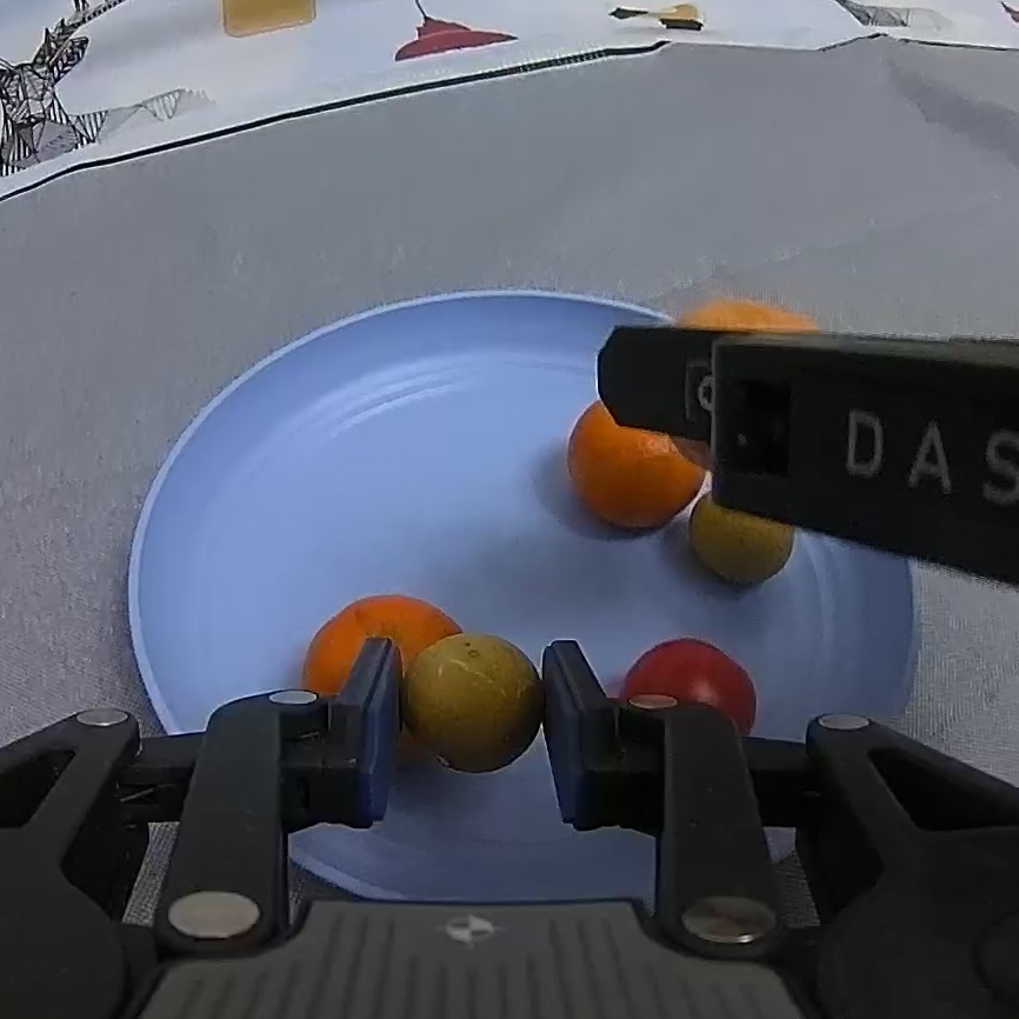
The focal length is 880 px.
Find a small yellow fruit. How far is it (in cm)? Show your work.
Location: (738, 546)
Endpoints: (688, 527), (786, 564)
Size in pixels = sqrt((786 - 688)^2 + (564 - 527)^2) = 105 px
True size ≈ 2.8 cm
Distance = focal length * true size / size in pixels = 880 * 2.8 / 105 = 23.5 cm
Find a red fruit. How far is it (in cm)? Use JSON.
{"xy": [679, 668], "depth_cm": 18.4}
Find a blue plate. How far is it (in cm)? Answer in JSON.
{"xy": [392, 451], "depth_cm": 25.9}
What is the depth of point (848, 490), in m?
0.081
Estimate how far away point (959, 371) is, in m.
0.066
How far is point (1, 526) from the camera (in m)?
0.241
